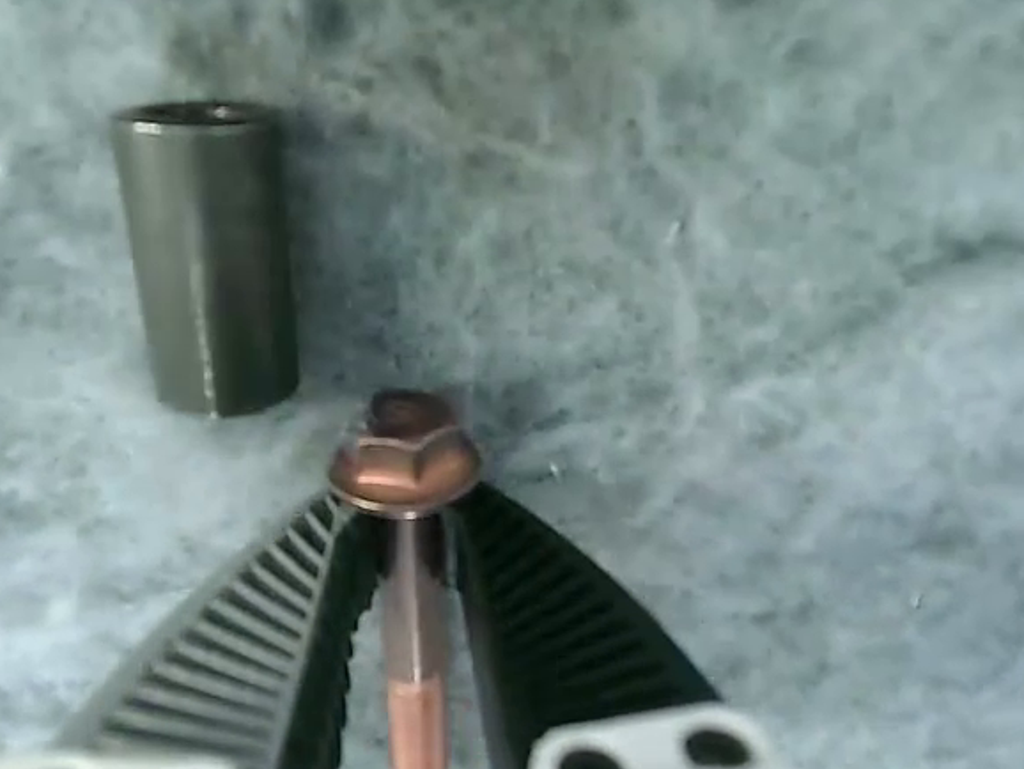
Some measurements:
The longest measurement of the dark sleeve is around 34 millimetres.
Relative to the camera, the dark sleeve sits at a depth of 85 millimetres.
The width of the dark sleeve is 17 millimetres.
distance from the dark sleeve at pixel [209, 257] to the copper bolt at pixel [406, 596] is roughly 56 millimetres
